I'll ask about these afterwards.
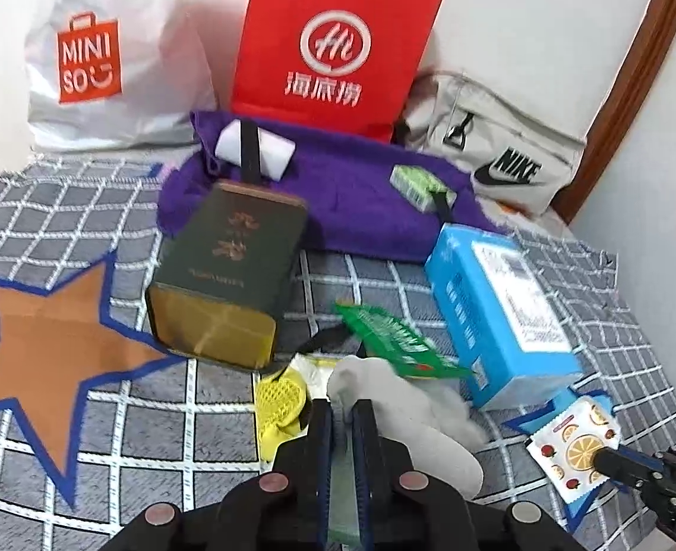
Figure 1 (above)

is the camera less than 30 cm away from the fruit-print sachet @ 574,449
Yep
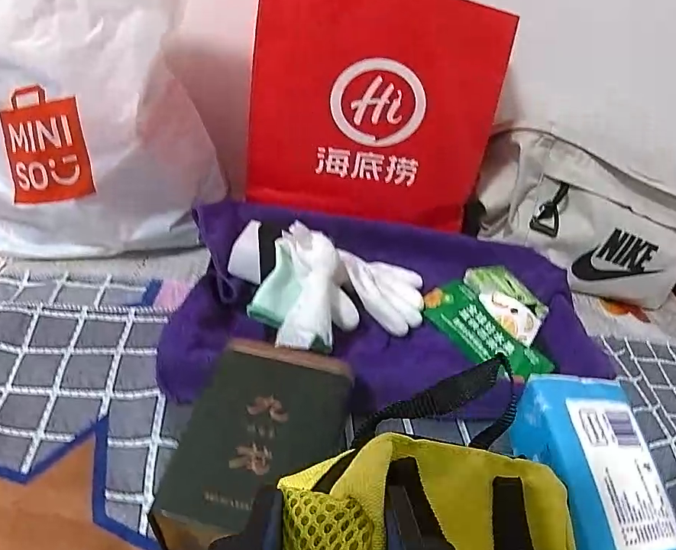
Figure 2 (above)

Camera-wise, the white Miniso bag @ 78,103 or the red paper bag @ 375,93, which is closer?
The white Miniso bag
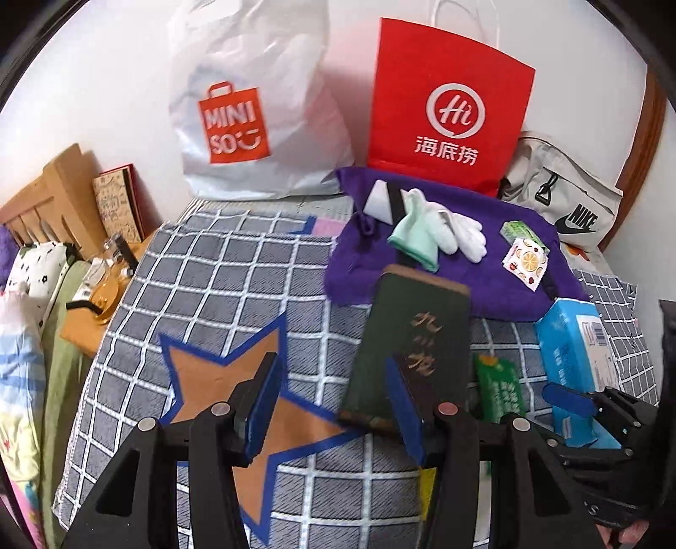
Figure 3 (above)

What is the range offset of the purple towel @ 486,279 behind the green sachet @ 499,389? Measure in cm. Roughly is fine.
9 cm
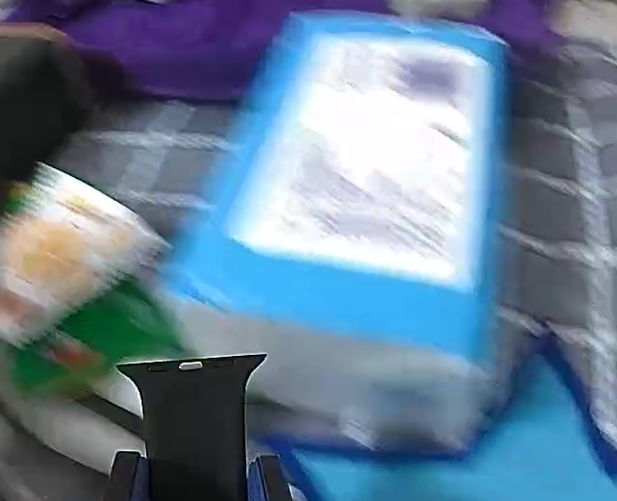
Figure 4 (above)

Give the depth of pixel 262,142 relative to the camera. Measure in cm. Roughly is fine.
20 cm
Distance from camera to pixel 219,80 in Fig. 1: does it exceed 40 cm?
Yep
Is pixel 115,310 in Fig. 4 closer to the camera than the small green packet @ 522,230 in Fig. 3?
Yep
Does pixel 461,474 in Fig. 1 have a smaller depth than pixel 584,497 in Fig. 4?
Yep
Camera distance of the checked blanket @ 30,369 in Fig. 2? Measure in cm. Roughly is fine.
29 cm
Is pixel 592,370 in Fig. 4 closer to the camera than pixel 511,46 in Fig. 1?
Yep
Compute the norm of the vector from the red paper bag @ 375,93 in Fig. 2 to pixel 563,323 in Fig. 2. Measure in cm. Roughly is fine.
27 cm
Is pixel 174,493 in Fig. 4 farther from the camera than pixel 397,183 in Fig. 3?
Nope
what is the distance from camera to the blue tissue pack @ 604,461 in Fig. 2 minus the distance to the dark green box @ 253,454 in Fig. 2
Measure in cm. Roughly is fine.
3 cm
